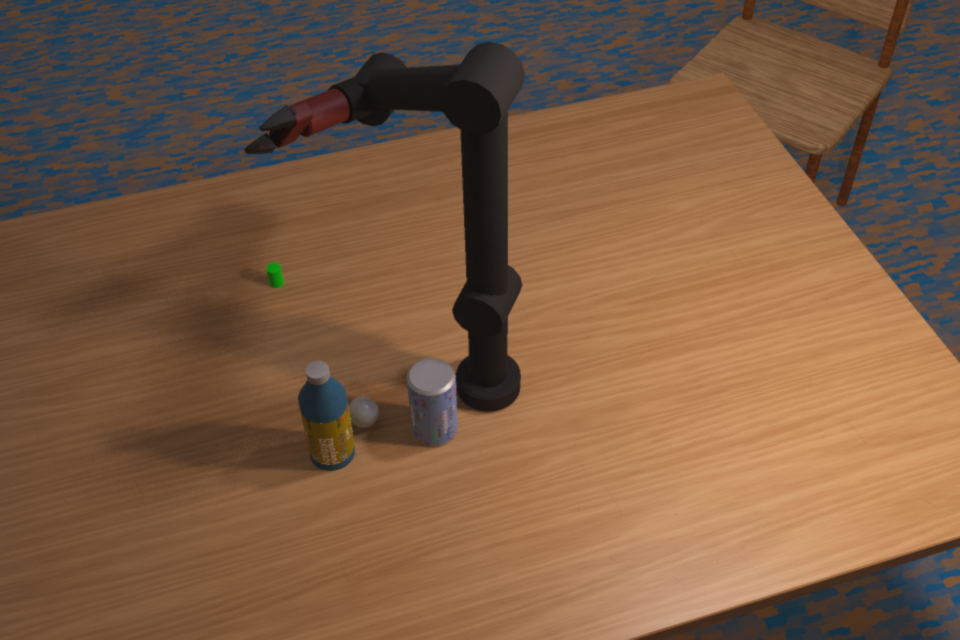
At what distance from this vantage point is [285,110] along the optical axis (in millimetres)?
1417

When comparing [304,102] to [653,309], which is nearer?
[304,102]

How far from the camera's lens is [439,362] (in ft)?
4.92

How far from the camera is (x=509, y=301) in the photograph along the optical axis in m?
1.46

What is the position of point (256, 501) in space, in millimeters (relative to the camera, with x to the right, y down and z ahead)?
(-305, 247, 1495)

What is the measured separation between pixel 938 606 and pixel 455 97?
1.65 m

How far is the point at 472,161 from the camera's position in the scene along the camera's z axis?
4.206 feet

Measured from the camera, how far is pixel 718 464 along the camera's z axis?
5.012 ft

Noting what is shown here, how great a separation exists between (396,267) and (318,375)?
427 mm

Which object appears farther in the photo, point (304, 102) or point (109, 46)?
point (109, 46)

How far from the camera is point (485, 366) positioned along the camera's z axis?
1547 millimetres

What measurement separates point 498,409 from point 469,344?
115mm

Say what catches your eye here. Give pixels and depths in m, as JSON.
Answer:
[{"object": "ball", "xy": [363, 412], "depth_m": 1.548}, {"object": "cylinder", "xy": [275, 275], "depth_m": 1.751}]

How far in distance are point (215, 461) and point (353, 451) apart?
195 mm

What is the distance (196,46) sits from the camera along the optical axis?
367.4 cm

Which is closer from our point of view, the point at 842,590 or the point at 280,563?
the point at 280,563

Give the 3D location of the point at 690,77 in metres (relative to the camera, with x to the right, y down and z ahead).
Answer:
(0.525, -0.605, 2.738)

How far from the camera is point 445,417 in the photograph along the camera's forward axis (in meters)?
1.51
